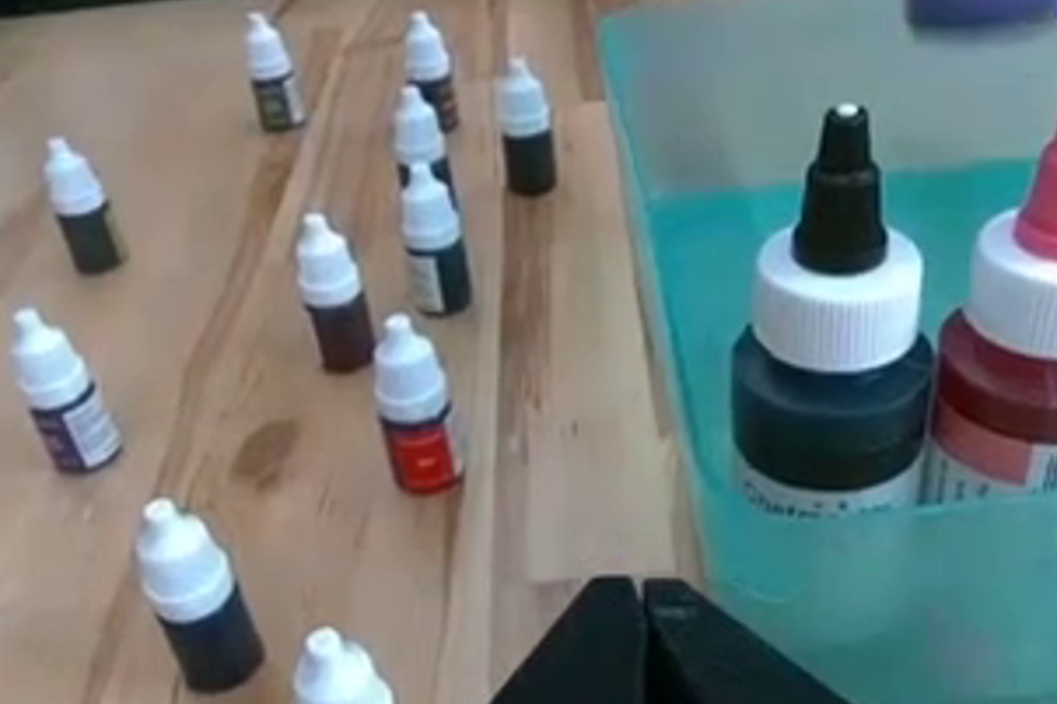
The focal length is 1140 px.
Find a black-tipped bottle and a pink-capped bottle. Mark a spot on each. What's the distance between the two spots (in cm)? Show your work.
Black-tipped bottle: pixel (827, 355), depth ≈ 18.7 cm
Pink-capped bottle: pixel (1048, 355), depth ≈ 18.1 cm
Offset in the image plane ≈ 3.4 cm
Depth offset = 18.7 - 18.1 = 0.6 cm
Straight-line distance = sqrt(offset in the image plane^2 + depth offset^2) = sqrt(3.4^2 + 0.6^2) = 3.5 cm
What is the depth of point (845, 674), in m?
0.21
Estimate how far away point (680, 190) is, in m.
0.41
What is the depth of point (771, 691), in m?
0.08
